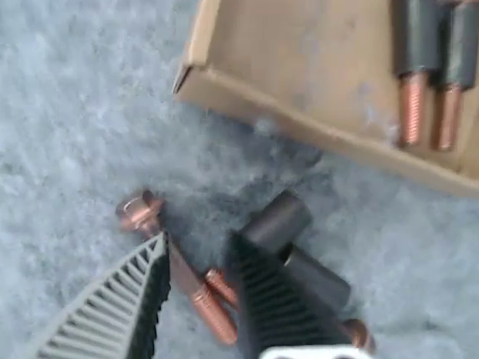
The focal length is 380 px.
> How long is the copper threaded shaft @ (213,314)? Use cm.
Roughly 2.6 cm at its longest.
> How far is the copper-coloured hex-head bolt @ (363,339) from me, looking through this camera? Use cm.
It's 15.8 cm away.
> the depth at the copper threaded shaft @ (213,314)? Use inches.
It's roughly 5.7 in from the lens.
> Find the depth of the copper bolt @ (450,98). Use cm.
Estimated at 15.9 cm.
